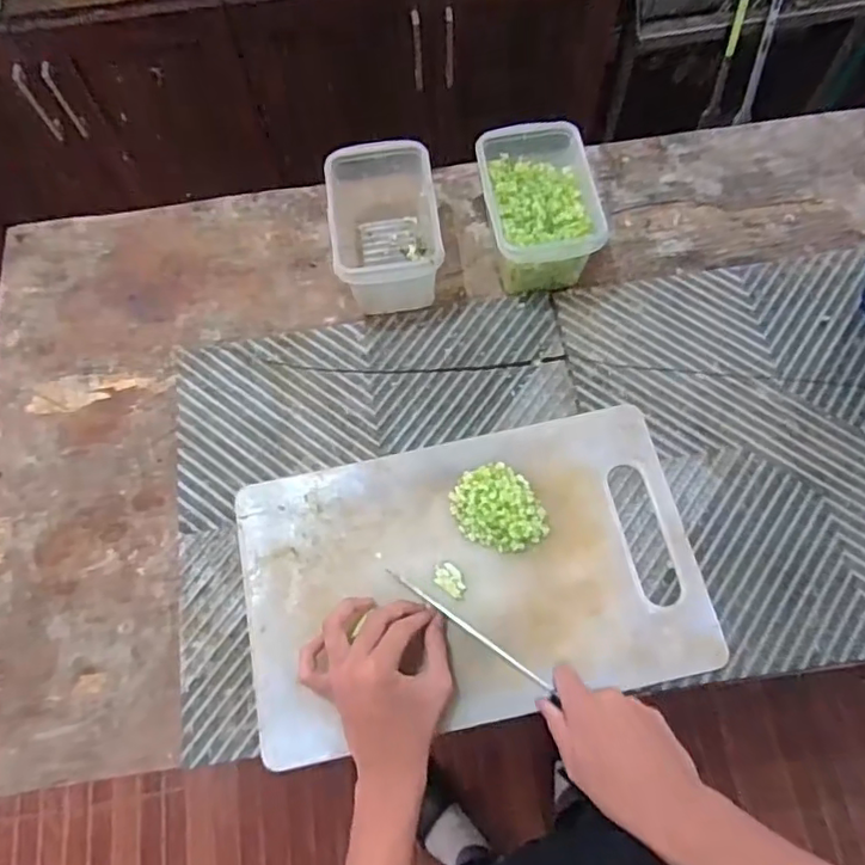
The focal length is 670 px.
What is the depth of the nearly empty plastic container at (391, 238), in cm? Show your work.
Edge pixels: (374, 142), (395, 313)
True size ~ 17.8 cm
Size in pixels = sqrt((395 - 374)**2 + (313 - 142)**2) = 172 px
Depth = focal length * true size / size in pixels = 670 * 17.8 / 172 = 69.3 cm
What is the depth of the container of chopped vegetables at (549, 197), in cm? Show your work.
Edge pixels: (525, 123), (561, 288)
True size ~ 17.4 cm
Size in pixels = sqrt((561 - 525)**2 + (288 - 123)**2) = 169 px
Depth = focal length * true size / size in pixels = 670 * 17.4 / 169 = 69.0 cm
